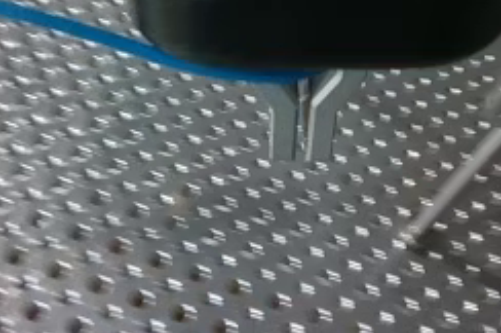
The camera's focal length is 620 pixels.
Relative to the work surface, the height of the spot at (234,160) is 0 millimeters.
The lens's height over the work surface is 276 millimeters.
